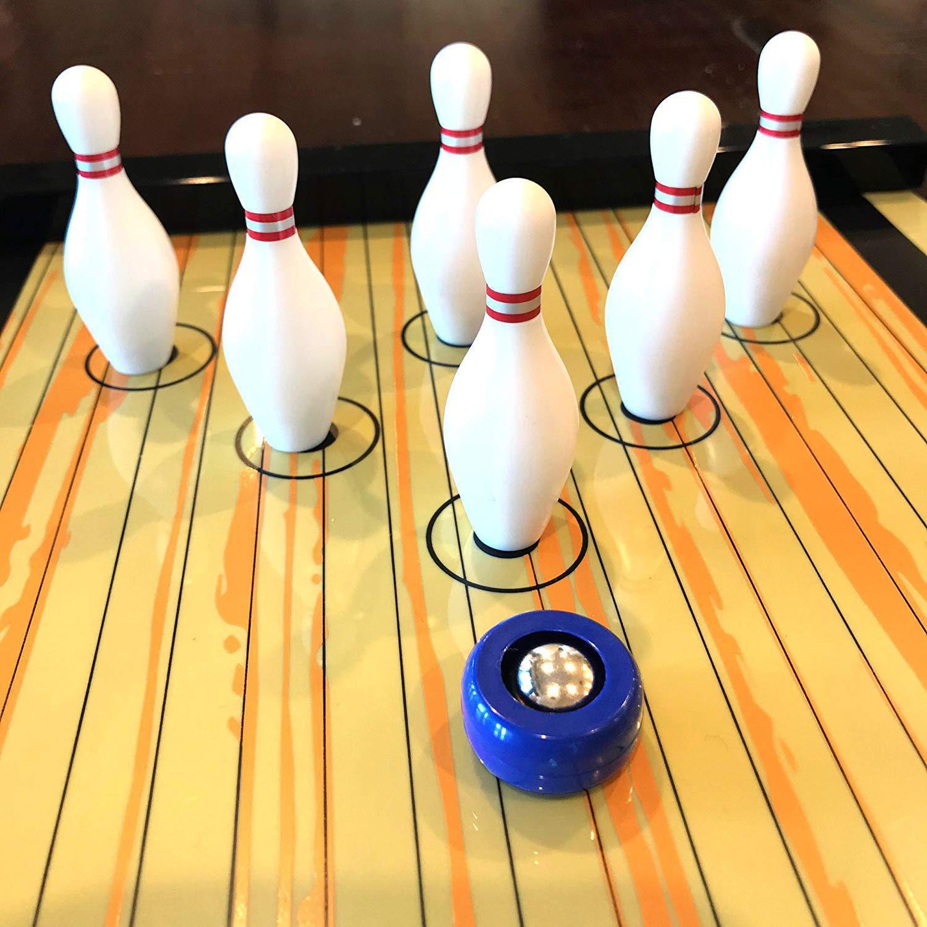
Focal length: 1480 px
Estimate the white bowling pin at [510, 382]'s real width, not how big it looks in the image.
2.3 cm

Would a 2.1 cm slot accommodate the blue bowling puck widthwise?
No

The white bowling pin at [510, 382] — how long is it?
7.3 cm

Distance of the white bowling pin at [510, 382] from the lens?
28.9 cm

What does the shiny silver ball measure across?
1.4 cm

How distant is the blue bowling puck at [551, 702] from the white bowling pin at [510, 382]?
6.3 cm

